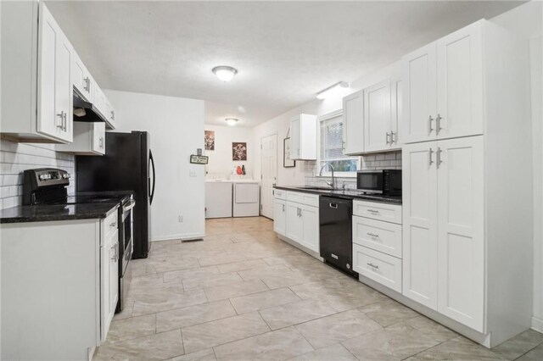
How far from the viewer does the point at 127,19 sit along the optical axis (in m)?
2.26

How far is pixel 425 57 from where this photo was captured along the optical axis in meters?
2.02

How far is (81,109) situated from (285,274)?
2568 millimetres

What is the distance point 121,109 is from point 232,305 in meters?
3.56

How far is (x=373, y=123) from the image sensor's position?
293 cm

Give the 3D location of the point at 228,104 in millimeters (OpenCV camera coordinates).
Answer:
(-824, -1461, 5023)

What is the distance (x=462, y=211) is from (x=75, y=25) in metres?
3.51

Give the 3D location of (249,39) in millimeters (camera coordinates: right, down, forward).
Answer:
(-222, -1394, 2576)

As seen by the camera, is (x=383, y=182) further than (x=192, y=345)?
Yes

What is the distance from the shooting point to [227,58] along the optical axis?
3.02 metres

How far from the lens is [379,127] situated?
9.36ft

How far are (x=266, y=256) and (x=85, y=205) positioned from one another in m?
2.30

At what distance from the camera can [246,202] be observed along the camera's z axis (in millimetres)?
6887

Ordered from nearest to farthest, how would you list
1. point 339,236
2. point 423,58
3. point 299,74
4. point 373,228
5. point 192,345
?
point 192,345
point 423,58
point 373,228
point 339,236
point 299,74

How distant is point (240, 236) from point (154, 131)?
7.58ft

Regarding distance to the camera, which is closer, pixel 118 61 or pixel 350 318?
pixel 350 318

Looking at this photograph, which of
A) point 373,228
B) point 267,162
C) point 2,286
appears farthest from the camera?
point 267,162

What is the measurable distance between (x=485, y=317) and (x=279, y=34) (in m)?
2.73

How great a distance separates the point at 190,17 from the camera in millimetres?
2230

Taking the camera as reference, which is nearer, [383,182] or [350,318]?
[350,318]

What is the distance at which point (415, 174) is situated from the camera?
2090mm

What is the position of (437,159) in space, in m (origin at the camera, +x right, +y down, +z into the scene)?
(1.22, -0.15, 1.92)

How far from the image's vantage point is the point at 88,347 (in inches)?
59.4
